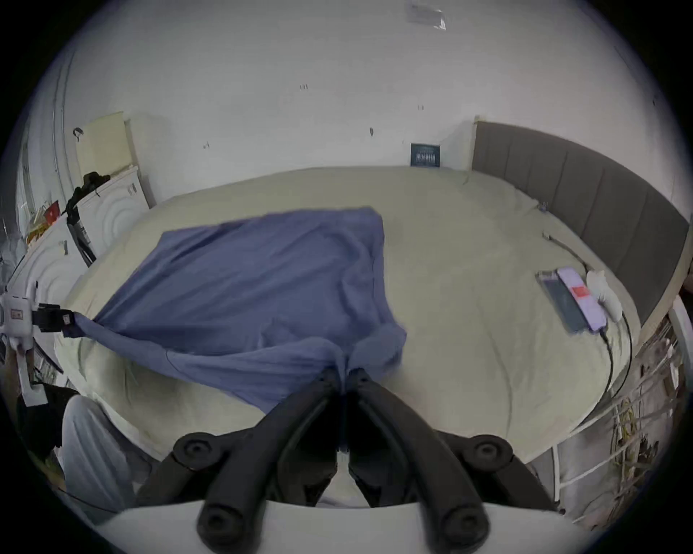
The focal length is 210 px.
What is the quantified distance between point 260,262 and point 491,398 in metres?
0.365

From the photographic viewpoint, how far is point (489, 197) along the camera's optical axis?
542 mm

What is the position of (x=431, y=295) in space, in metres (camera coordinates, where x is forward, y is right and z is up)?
(0.277, 0.122, -0.025)

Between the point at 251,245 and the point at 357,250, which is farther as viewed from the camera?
the point at 251,245

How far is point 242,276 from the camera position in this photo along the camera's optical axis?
0.283 metres

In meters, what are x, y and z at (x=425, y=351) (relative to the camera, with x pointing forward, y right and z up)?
(0.218, 0.092, -0.086)

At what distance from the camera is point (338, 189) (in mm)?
622

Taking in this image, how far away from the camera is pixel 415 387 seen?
0.620 ft

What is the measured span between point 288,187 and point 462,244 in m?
0.633

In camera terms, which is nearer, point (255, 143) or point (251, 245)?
point (251, 245)

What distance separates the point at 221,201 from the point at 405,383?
0.850 metres

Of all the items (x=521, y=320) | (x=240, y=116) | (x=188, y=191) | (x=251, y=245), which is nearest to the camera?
(x=521, y=320)

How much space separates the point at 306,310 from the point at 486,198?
2.141ft

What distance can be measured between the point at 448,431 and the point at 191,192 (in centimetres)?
160.1

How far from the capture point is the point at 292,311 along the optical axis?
0.786ft

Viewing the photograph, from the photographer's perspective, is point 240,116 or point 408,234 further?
point 240,116

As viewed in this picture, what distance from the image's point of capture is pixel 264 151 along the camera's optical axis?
0.955m

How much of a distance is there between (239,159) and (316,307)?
1187 millimetres

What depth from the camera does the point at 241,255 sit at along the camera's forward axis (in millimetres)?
327

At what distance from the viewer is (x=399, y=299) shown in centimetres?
27.6

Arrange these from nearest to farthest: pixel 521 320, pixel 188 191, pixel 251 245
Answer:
pixel 521 320 < pixel 251 245 < pixel 188 191

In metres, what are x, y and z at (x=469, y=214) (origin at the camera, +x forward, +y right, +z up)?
(0.454, 0.317, 0.163)

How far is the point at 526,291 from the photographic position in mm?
262
